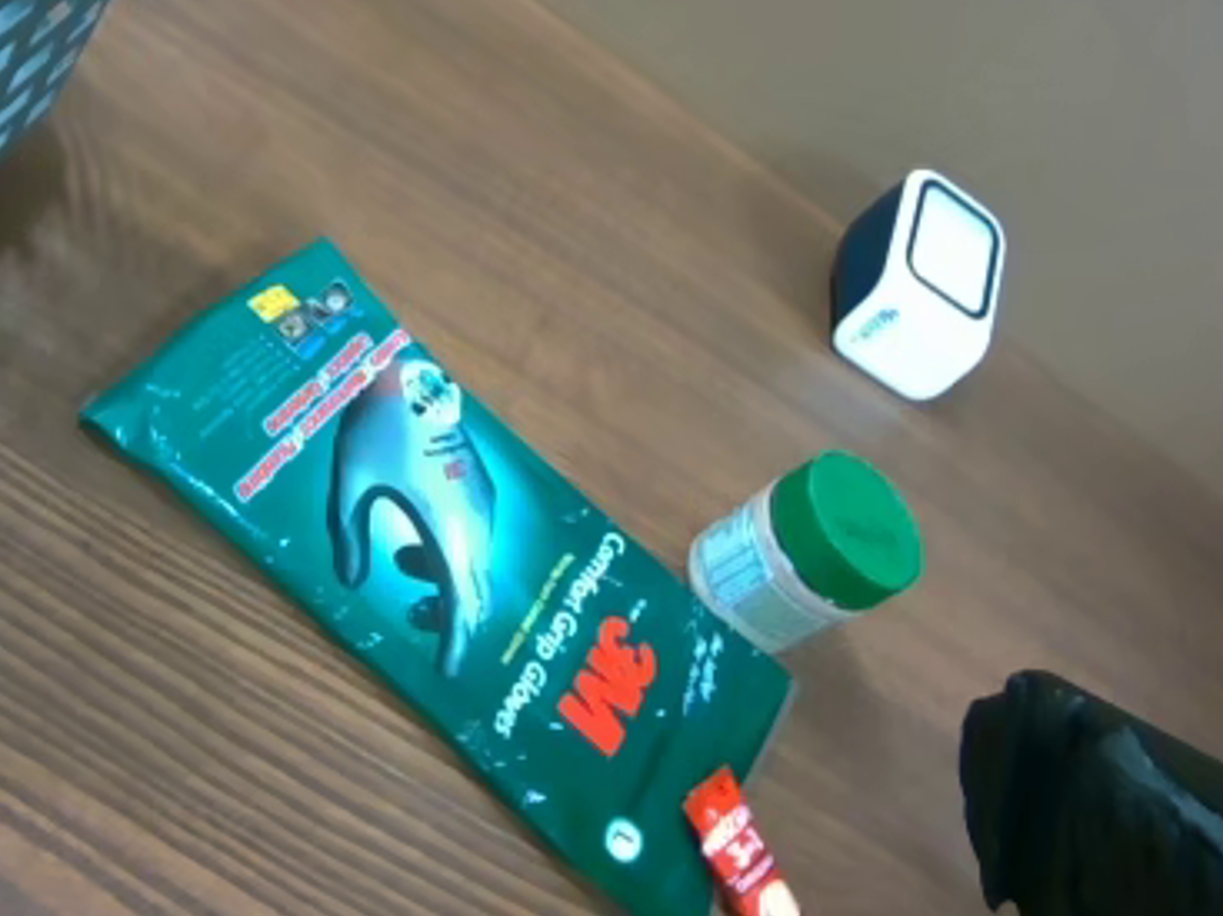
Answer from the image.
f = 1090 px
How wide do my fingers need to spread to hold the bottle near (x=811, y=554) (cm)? 6
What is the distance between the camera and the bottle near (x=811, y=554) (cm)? 44
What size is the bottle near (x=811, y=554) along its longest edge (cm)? 9
